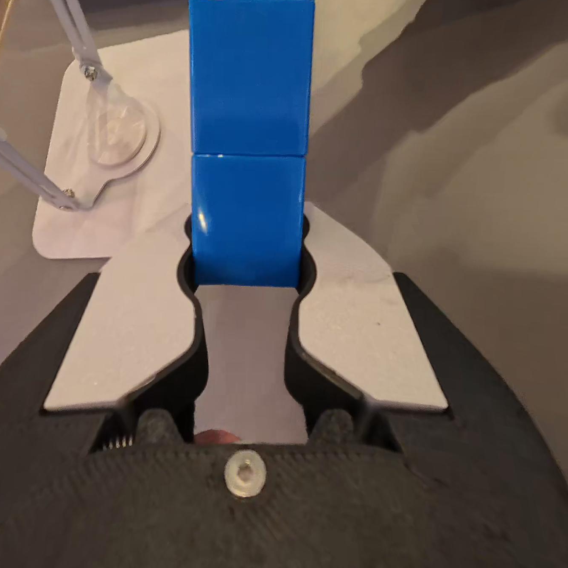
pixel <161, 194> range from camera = 10.9 inches.
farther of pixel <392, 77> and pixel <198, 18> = Pixel <392, 77>.
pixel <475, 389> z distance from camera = 2.8 inches.
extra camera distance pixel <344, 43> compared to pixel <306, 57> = 7.4 inches.
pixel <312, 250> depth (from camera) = 4.0 inches.
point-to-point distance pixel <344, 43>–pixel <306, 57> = 9.5 inches.
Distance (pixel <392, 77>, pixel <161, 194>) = 8.3 inches.
